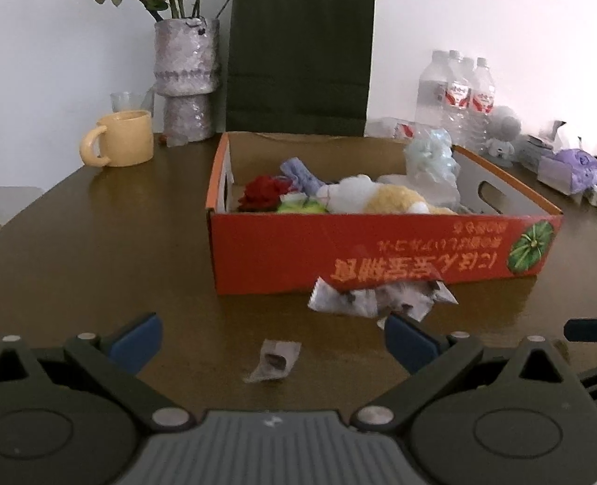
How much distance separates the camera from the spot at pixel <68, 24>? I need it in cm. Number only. 57.4
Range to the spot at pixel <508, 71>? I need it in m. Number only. 0.642
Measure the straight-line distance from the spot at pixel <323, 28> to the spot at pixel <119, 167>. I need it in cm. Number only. 42.2
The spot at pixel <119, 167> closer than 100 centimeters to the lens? yes
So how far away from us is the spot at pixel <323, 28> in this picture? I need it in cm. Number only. 52.5
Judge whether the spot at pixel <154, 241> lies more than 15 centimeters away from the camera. yes
